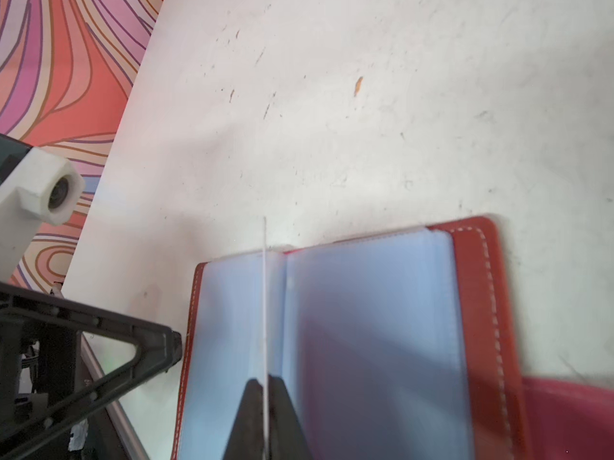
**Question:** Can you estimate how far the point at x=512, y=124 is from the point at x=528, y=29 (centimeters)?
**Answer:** 3.3 cm

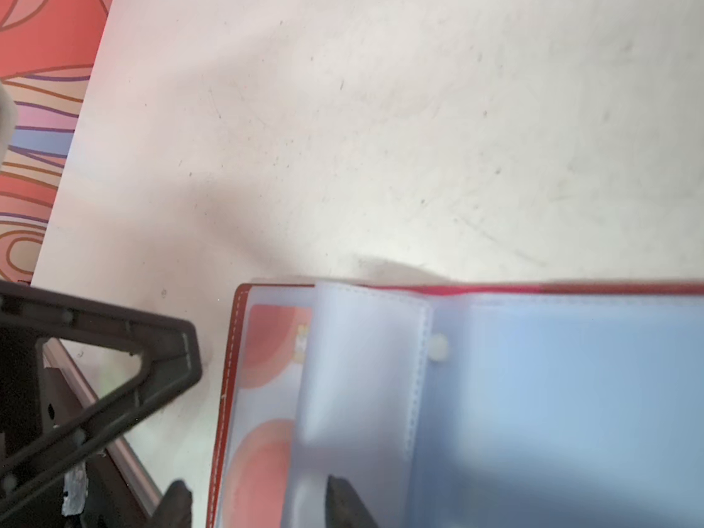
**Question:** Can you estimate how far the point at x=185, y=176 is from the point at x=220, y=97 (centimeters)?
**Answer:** 4.3 cm

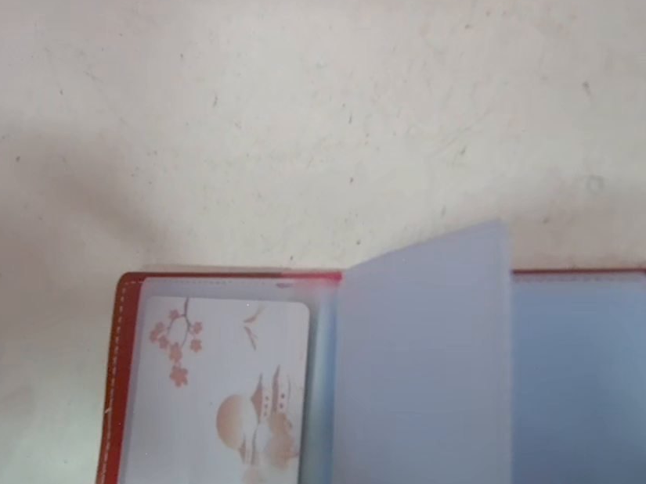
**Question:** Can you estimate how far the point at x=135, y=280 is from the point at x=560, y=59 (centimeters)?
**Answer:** 12.8 cm

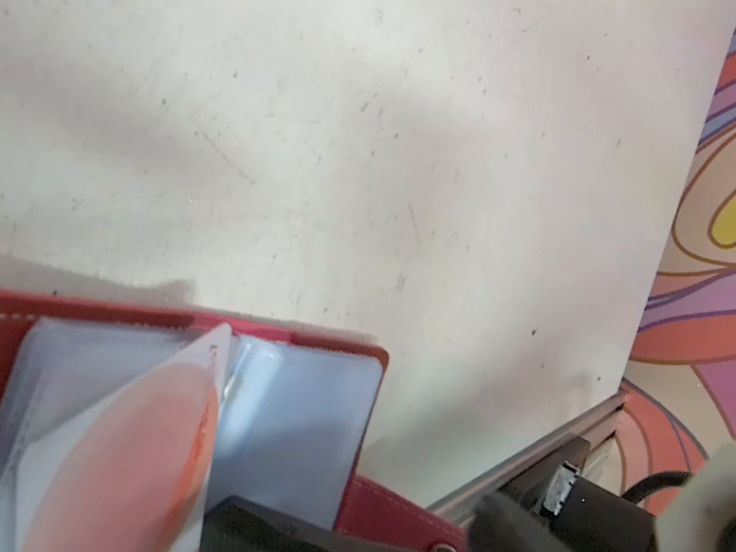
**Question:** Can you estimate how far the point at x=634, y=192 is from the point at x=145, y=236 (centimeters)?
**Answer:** 46.1 cm

